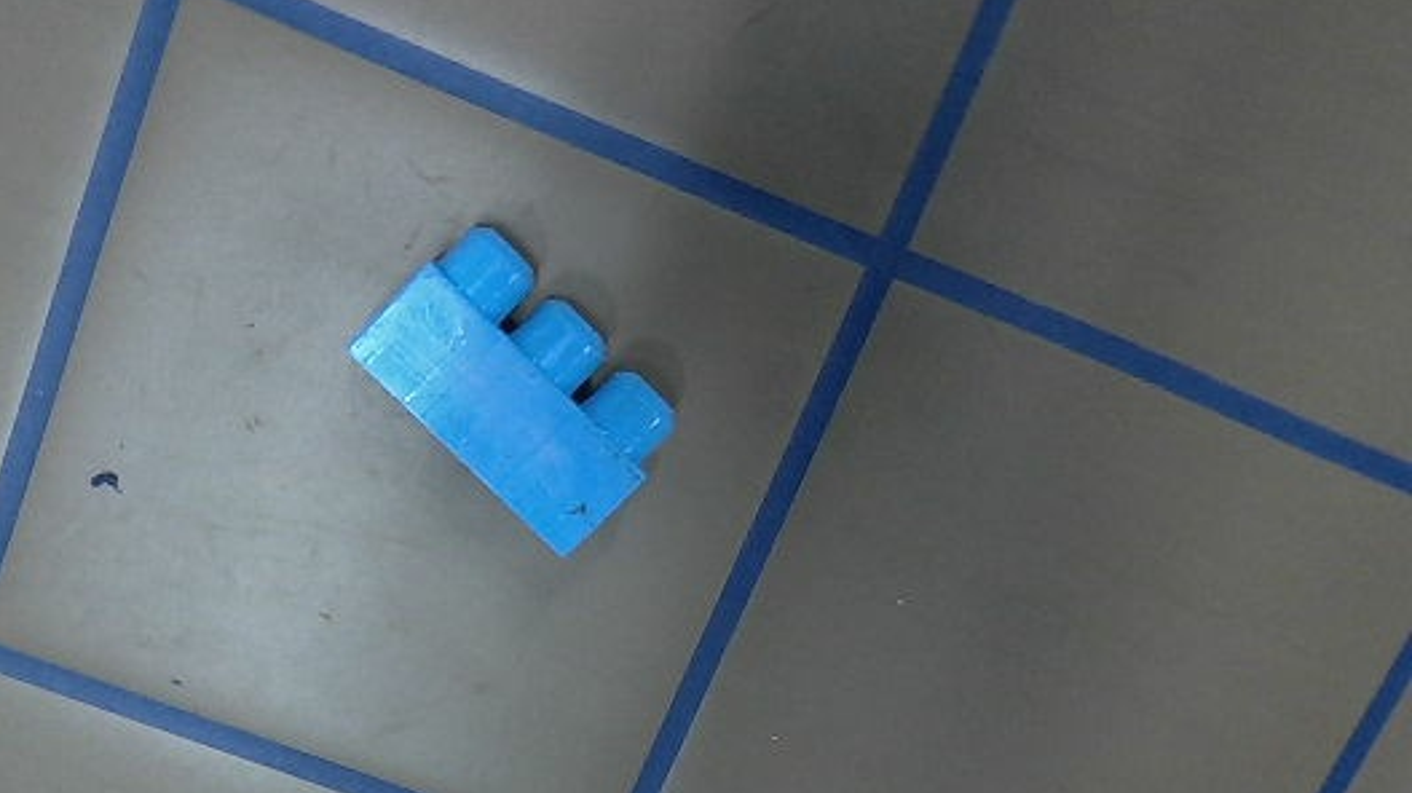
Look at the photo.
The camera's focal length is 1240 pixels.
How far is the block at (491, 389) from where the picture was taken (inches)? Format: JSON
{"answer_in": 15.1}

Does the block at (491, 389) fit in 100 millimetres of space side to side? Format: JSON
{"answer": true}

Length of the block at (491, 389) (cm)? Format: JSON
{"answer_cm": 9.5}

